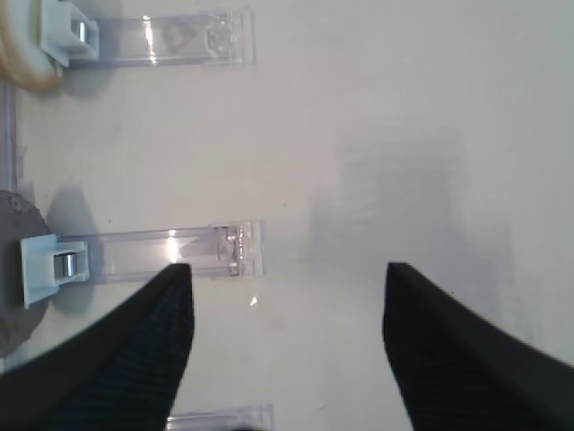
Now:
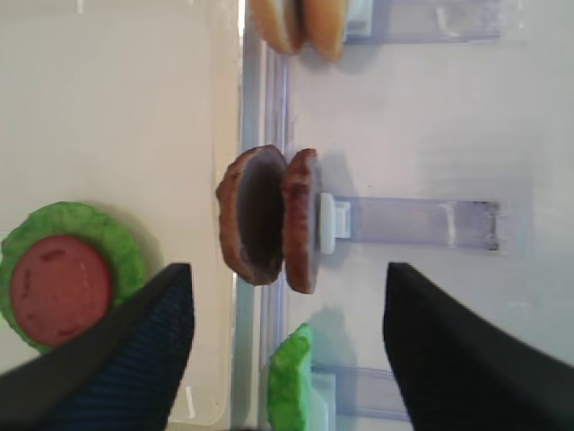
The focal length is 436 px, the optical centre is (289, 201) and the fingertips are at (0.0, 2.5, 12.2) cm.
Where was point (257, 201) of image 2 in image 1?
out of view
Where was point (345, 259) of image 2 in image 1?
[88, 304]
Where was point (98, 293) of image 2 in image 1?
out of view
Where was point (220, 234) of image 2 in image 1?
out of view
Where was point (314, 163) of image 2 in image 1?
[8, 206]
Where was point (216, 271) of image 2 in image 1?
out of view
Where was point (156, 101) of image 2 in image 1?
out of view
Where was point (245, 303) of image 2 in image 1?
out of view
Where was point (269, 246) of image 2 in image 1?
out of view
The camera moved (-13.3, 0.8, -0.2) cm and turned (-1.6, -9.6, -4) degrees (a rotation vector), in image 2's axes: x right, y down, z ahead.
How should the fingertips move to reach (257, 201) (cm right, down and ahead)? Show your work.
In image 1: out of view, so can't triangulate
Estimated depth ≈ 26.3 cm
Right of the camera = (x − centre x) × depth / focal length = (257 − 289) × 26.3 / 436 = -1.9 cm
Down from the camera = (y − centre y) × depth / focal length = (201 − 201) × 26.3 / 436 = 0.0 cm
Offset = (right, down, depth) − fingertips = (-1.9, 0.0, 26.3) − (0.0, 2.5, 12.2) = (-1.9, -2.5, 14.1) cm
Is that point where the fingertips would close? no
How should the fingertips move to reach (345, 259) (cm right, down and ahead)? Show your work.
In image 1: (88, 304)
Lens distortion: small
With the camera's turn undone = (88, 304) rotated by (1.6, 9.6, 4) degrees = (166, 275)
Shift in x = 166 − 345 = -179 px
Pixels from centre = 166 − 289 = -123 px
Depth = (focal length × move right − pixels from centre × move ahead) / shift = (436 × (-13.3) − (-123) × (-0.2)) / (-179) = (-5798.8 − 24.6) / (-179) = -5823.4 / (-179) = 32.5 cm
Right of the camera = (x − centre x) × depth / focal length = (345 − 289) × 32.5 / 436 = 4.2 cm
Down from the camera = (y − centre y) × depth / focal length = (259 − 201) × 32.5 / 436 = 4.3 cm
Offset = (right, down, depth) − fingertips = (4.2, 4.3, 32.5) − (0.0, 2.5, 12.2) = (4.2, 1.8, 20.3) cm
Is that point where the fingertips would close? no
